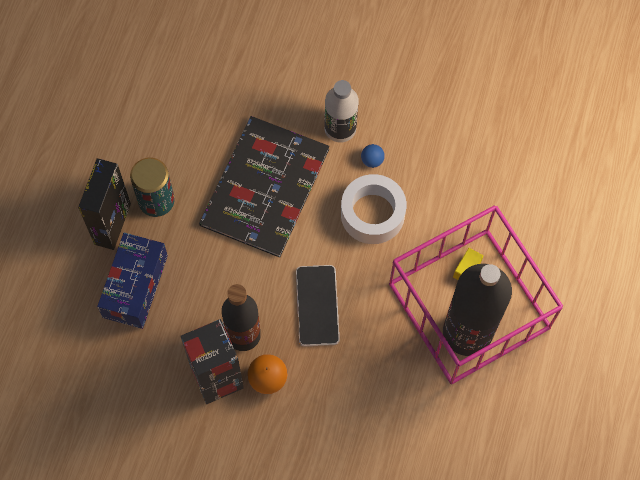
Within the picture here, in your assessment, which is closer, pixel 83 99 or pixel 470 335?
pixel 470 335

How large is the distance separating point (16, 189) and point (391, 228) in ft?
2.240

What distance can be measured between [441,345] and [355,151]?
0.424 meters

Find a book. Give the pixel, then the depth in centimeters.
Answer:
[264, 186], 240.4 centimeters

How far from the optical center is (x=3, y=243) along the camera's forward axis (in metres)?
2.378

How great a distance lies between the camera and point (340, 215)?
7.879ft

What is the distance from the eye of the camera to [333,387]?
2290mm

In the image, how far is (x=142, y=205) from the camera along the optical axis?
7.735ft

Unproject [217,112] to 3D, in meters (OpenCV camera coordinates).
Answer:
(-0.190, -0.236, 2.472)

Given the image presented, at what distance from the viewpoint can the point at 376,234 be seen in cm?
233.8

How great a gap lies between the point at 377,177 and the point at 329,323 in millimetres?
276

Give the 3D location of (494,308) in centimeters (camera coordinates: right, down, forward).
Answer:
(27.3, 10.7, 208.5)

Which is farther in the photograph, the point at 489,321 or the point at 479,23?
the point at 479,23

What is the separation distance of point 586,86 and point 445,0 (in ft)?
1.038

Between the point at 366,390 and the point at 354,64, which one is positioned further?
the point at 354,64

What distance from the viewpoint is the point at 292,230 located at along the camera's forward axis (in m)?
2.390

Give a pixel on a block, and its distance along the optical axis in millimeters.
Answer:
(468,261), 2335 millimeters

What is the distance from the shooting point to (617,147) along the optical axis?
245.3 cm

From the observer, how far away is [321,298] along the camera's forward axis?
92.03 inches
